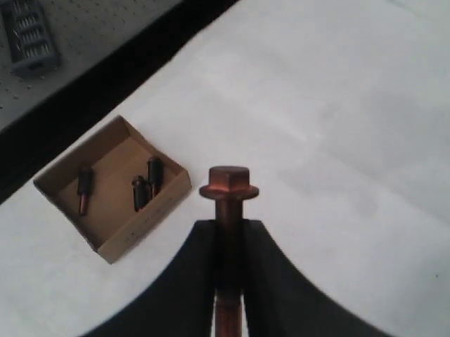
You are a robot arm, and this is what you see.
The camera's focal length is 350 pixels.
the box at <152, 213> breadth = 15.1 centimeters.
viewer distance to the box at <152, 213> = 45.6 centimeters.
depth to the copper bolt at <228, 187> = 10.9 centimeters.
